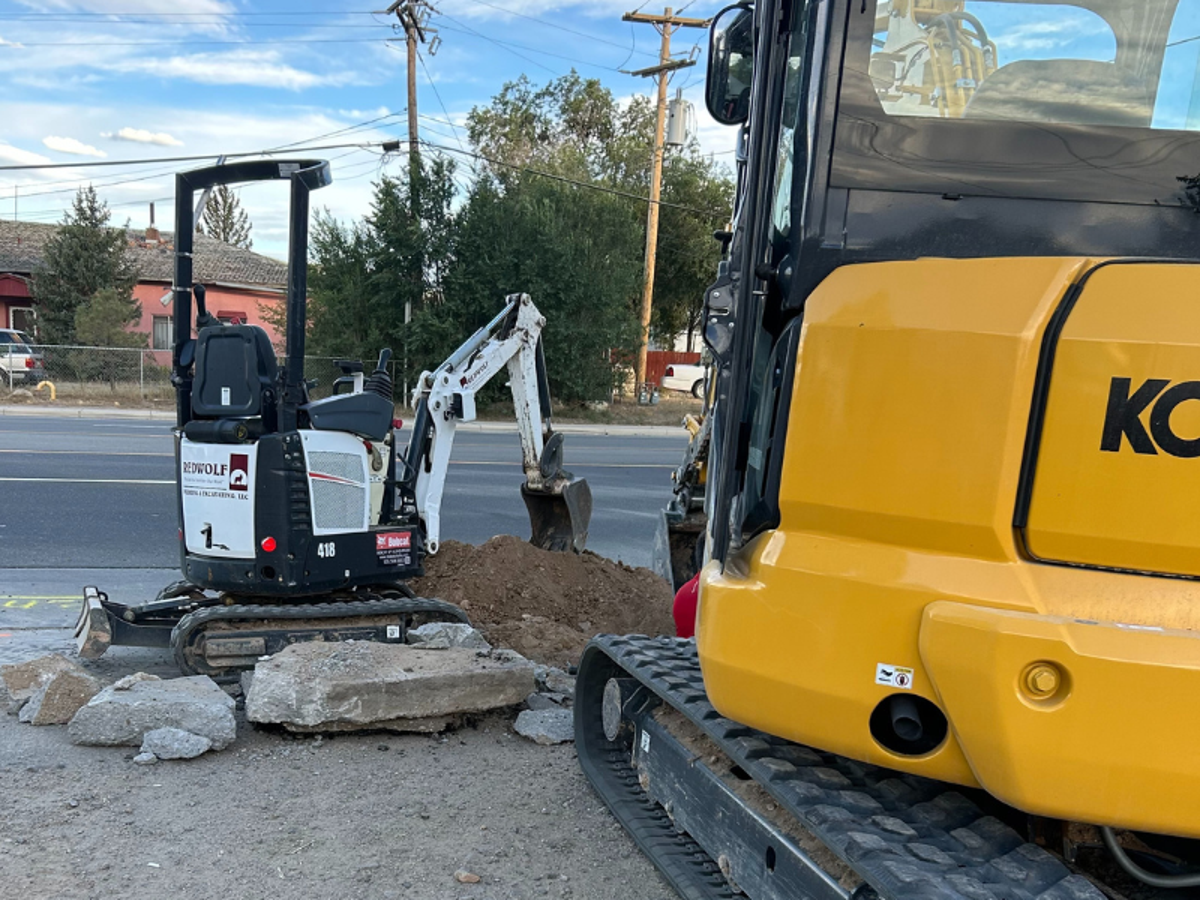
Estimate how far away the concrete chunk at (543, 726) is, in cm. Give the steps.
Endpoints: (513, 728), (573, 725)
Actual size ≈ 28.4 cm
Apparent size = √((573 - 513)² + (728 - 725)²) = 60 px
Focal length ≈ 980 px
Depth = focal length × actual size / apparent size = 980 × 28.4 / 60 = 463.9 cm
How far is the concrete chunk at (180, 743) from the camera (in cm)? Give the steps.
Endpoints: (143, 737), (209, 749)
Actual size ≈ 29.1 cm
Apparent size = √((209 - 143)² + (749 - 737)²) = 67 px
Depth = focal length × actual size / apparent size = 980 × 29.1 / 67 = 425.6 cm
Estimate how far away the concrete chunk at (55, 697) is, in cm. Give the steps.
Endpoints: (85, 672), (33, 725)
Actual size ≈ 34.8 cm
Apparent size = √((85 - 33)² + (725 - 672)²) = 74 px
Depth = focal length × actual size / apparent size = 980 × 34.8 / 74 = 460.9 cm
